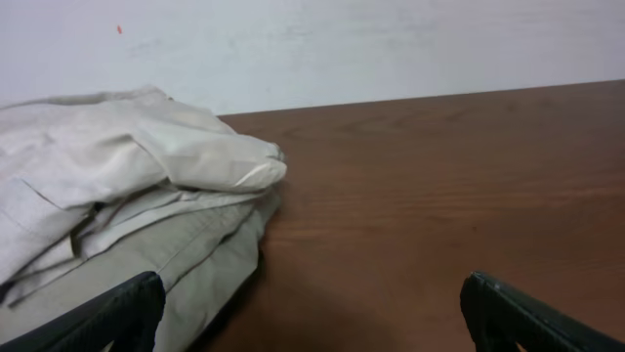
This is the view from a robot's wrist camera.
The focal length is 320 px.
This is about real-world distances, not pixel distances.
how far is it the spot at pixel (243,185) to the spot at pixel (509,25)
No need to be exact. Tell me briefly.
approx 0.65 meters
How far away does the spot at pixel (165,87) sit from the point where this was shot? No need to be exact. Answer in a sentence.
Its depth is about 0.58 meters.
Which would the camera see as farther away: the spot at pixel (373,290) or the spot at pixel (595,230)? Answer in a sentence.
The spot at pixel (595,230) is farther.
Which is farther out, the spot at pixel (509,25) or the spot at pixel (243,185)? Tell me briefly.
The spot at pixel (509,25), by depth.
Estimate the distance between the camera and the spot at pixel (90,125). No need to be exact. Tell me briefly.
Maybe 0.23 meters.
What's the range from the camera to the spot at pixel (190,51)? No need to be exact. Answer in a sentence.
It's 0.55 meters away.
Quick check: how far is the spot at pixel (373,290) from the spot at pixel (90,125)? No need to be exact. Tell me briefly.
approx 0.28 meters
